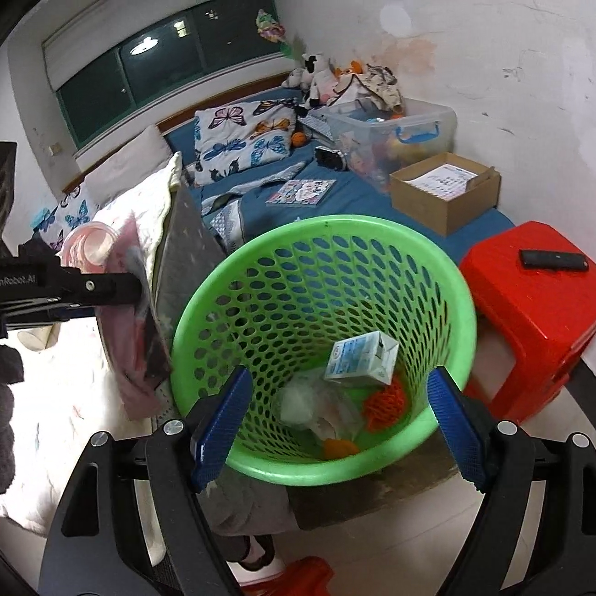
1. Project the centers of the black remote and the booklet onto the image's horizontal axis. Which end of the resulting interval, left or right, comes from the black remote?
right
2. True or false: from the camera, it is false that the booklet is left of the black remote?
false
